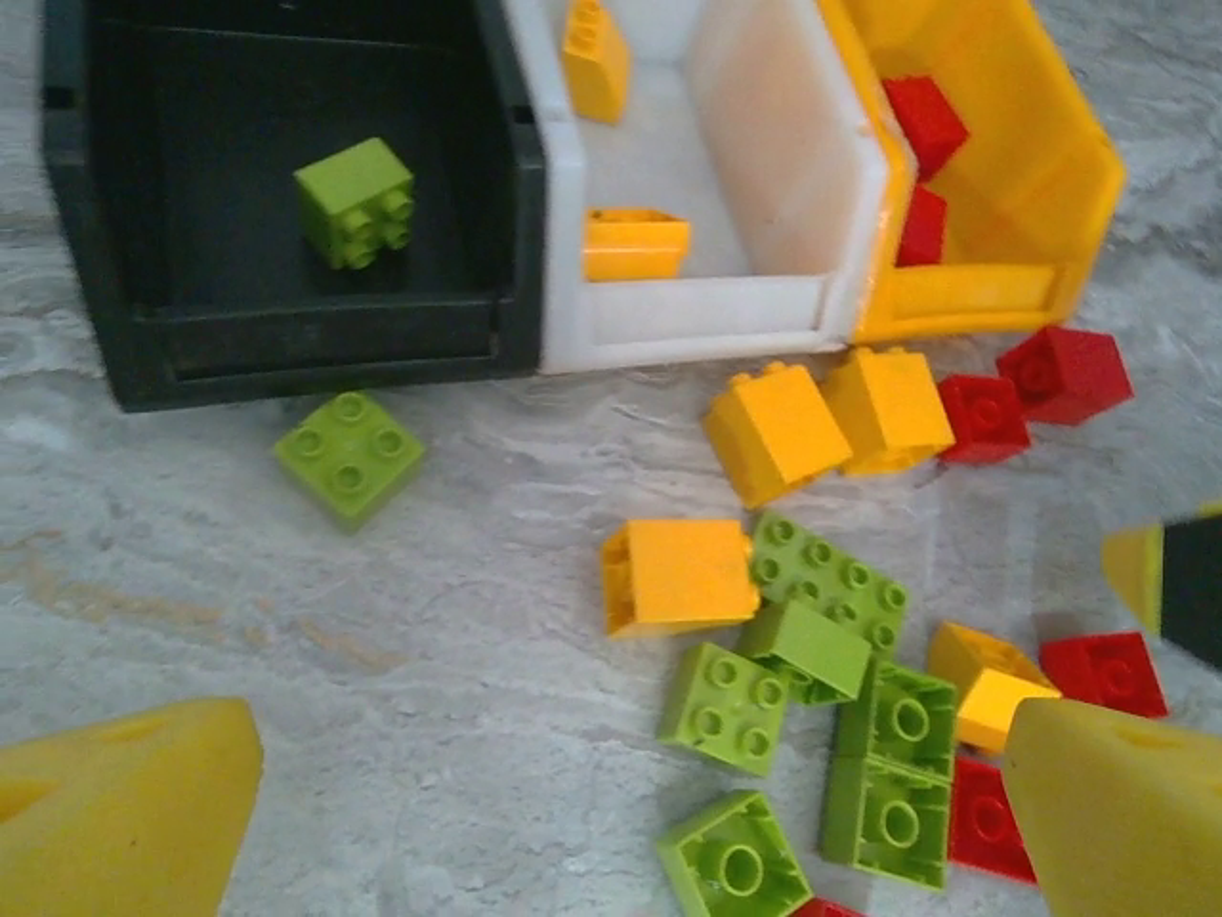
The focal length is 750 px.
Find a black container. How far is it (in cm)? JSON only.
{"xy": [184, 106], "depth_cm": 26.9}
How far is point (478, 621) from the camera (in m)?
0.236
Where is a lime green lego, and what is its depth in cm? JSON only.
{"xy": [354, 191], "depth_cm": 24.1}
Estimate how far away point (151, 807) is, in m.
0.074
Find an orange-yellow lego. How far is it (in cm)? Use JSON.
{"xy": [676, 577], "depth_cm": 22.8}
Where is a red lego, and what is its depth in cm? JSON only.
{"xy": [1066, 373], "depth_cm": 31.4}
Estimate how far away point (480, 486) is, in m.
0.253
